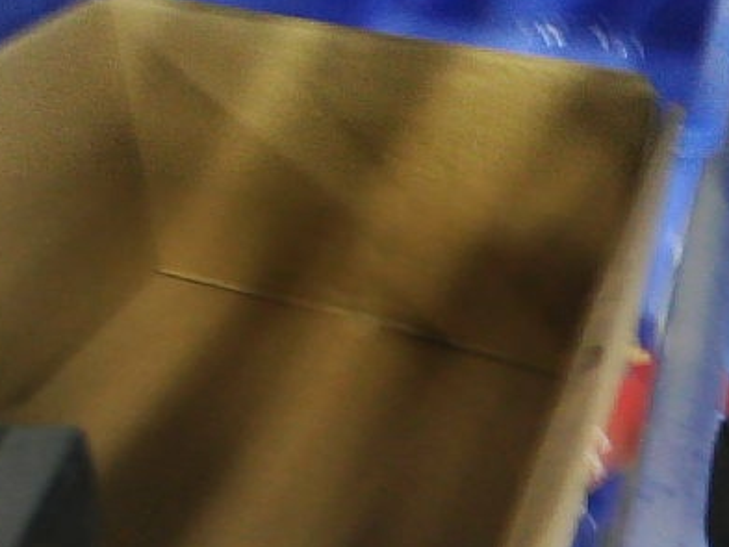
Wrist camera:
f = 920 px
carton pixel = (x=316, y=431)
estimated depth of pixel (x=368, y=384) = 21.1 in
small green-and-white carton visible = no
